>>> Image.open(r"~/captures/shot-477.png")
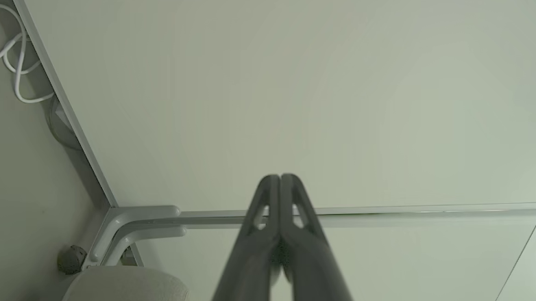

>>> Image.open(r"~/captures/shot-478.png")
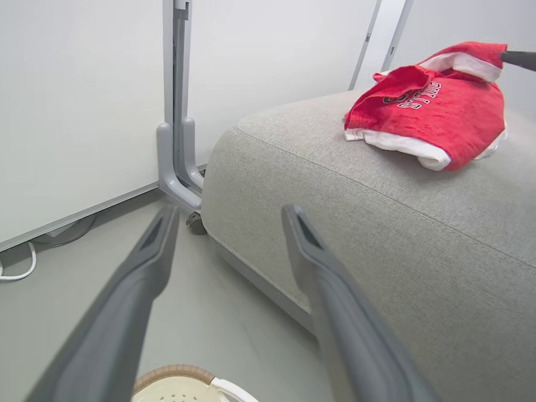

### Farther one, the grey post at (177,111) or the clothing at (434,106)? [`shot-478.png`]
the grey post

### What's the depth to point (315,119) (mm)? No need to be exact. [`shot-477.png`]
roughly 715mm

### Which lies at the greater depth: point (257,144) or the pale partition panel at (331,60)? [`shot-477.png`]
point (257,144)

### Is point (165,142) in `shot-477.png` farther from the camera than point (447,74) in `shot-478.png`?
yes

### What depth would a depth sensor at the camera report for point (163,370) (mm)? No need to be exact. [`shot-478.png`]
roughly 294mm

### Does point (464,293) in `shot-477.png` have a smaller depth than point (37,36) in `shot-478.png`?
no

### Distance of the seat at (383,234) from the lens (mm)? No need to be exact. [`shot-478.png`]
roughly 324mm

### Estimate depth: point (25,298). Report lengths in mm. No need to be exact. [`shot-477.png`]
roughly 663mm

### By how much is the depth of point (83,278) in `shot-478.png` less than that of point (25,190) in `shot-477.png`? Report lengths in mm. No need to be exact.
161mm

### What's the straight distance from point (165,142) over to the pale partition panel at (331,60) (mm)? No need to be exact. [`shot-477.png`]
roughly 401mm

